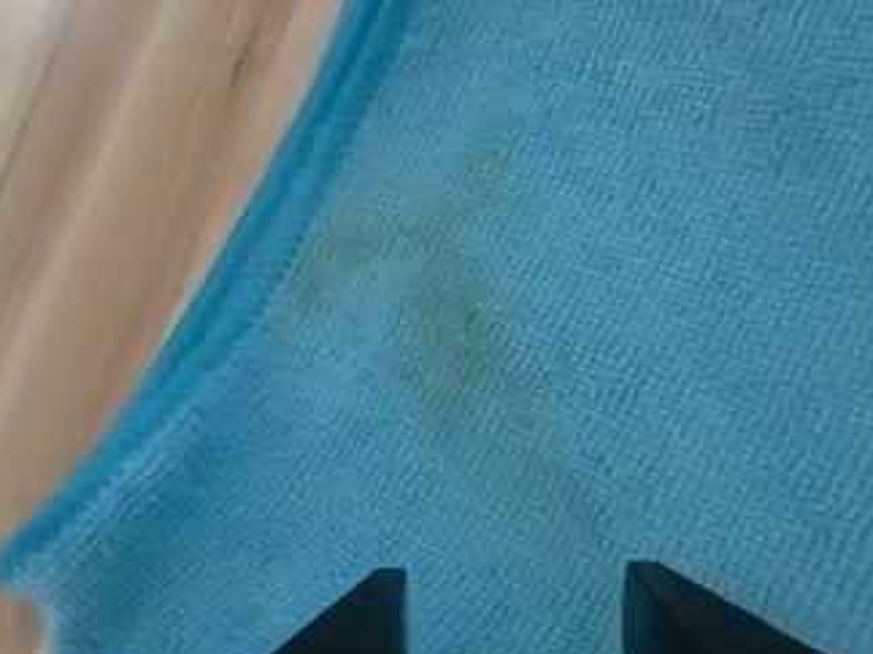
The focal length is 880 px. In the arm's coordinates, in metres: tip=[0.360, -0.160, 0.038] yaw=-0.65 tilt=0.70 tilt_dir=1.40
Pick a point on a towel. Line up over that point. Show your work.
Towel: at (666, 282)
Spot straight below the gripper: (582, 625)
Offset right in the picture ≈ 0.019 m
Offset up in the picture ≈ 0.058 m
Picture right, in the arm's axes = (cos(yaw), sin(yaw)) = (cos(-0.65), sin(-0.65)) = (0.796, -0.605)
Picture up, in the arm's axes = (-sin(yaw), cos(yaw)) = (0.605, 0.796)
Move = offset right · picture right + offset up · picture up = 0.019 · (0.796, -0.605) + 0.058 · (0.605, 0.796) = (0.050, 0.035) m
Target = tip + move = (0.360, -0.160) + (0.050, 0.035) = (0.410, -0.125) m
Distance to move = √(0.050² + 0.035²) = 0.061 m
Already lined up (within 0.02 m)? 0.061 ≥ 0.02, so no
